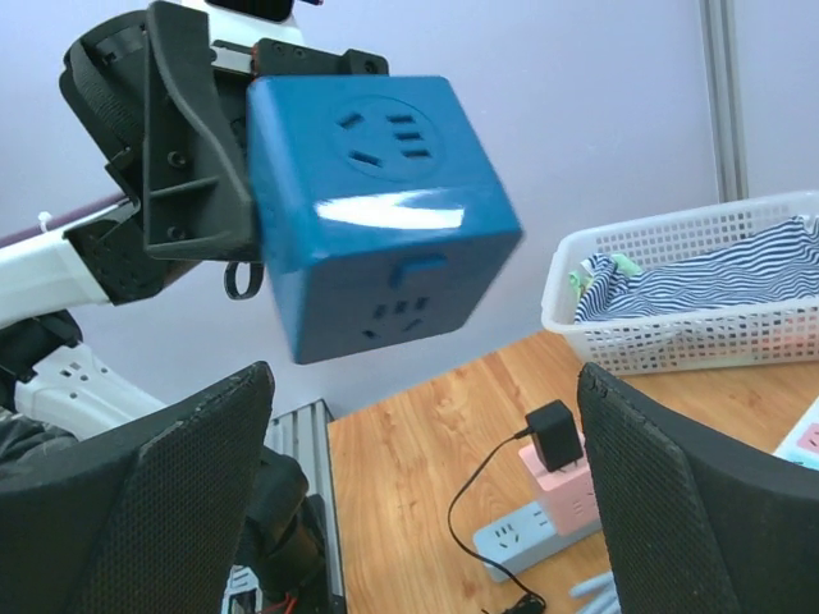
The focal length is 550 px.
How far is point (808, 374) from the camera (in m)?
0.583
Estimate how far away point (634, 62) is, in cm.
76.8
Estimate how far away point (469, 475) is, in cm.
61.7
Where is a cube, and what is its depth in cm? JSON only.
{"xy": [381, 205], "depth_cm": 13.4}
